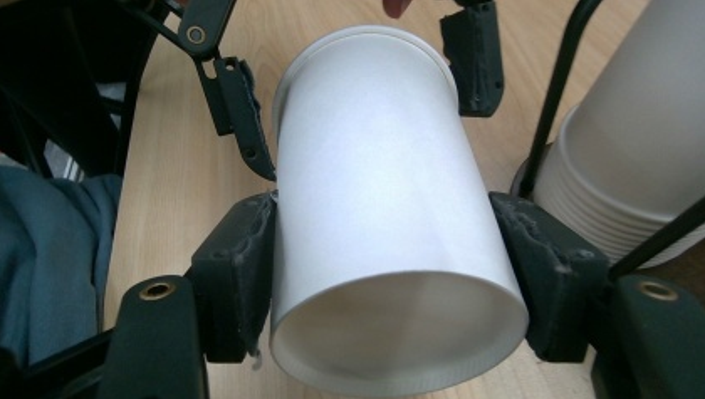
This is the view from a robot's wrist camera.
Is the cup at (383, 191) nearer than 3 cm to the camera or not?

no

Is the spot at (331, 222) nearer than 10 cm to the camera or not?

yes

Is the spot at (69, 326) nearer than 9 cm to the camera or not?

no

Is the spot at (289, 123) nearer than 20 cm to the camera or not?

yes

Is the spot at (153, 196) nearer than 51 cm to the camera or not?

yes

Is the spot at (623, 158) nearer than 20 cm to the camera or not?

yes

